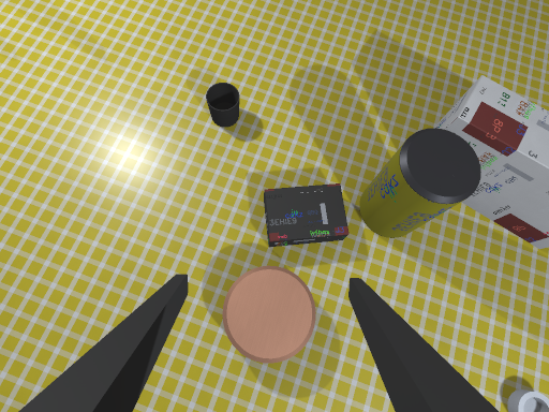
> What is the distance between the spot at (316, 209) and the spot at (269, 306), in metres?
About 0.106 m
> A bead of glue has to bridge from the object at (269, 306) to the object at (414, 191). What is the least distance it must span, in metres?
About 0.096 m
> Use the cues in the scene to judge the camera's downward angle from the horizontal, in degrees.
About 71 deg
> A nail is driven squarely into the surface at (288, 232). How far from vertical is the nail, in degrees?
About 0 deg
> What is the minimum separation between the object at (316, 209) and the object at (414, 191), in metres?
About 0.023 m
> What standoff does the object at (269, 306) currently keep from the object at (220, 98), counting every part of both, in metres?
About 0.169 m
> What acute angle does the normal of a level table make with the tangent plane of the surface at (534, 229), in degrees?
About 0 deg
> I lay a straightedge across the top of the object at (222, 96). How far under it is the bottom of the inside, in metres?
About 0.033 m
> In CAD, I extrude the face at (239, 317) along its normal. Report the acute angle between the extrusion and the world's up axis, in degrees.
About 0 deg
